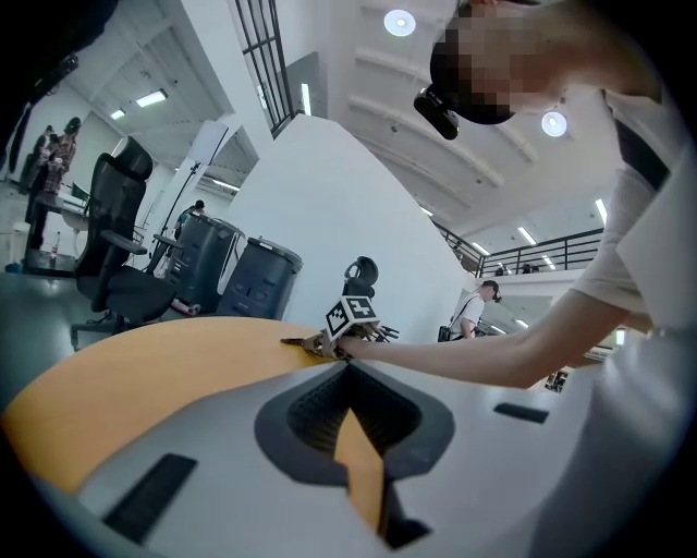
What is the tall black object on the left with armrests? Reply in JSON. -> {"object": "office chair"}
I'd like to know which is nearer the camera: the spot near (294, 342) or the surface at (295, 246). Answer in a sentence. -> It looks like the spot near (294, 342) is nearer.
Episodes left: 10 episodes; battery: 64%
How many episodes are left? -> There are 10 episodes left.
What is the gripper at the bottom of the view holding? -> Nothing that can be seen
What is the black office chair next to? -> The black office chair is next to the dark bins or cases by the white wall.
